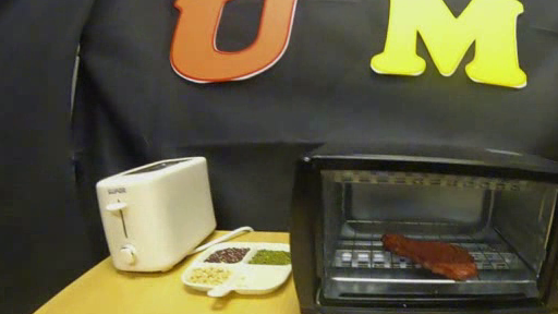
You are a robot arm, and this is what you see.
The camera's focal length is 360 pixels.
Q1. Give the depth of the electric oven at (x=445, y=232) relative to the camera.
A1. around 46.4 centimetres

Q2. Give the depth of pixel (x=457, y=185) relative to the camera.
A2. around 28.5 centimetres

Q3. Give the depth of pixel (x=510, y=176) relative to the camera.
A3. around 26.7 centimetres

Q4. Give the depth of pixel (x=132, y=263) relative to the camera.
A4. around 48.3 centimetres

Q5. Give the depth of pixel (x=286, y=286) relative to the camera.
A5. around 42.2 centimetres

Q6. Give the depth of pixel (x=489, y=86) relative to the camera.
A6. around 60.3 centimetres

